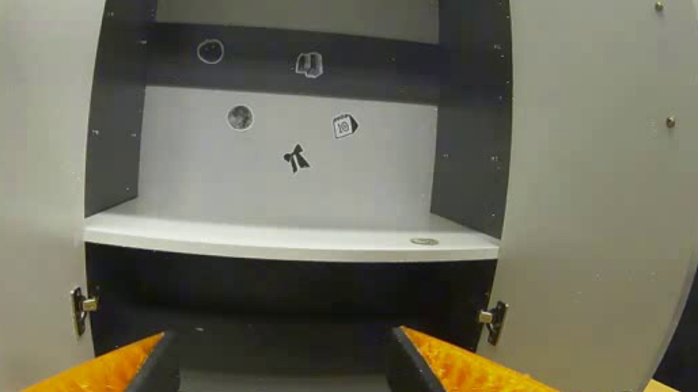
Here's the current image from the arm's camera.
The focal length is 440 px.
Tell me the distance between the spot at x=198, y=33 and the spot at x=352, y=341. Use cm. Around 58.1 centimeters.
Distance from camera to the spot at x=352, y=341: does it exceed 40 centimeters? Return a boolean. True
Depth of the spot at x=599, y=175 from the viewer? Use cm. Around 32.3 centimeters.
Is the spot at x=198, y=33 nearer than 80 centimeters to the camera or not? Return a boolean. True
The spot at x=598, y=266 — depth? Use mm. Around 318 millimeters.
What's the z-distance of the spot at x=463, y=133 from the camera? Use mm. Around 598 millimeters.
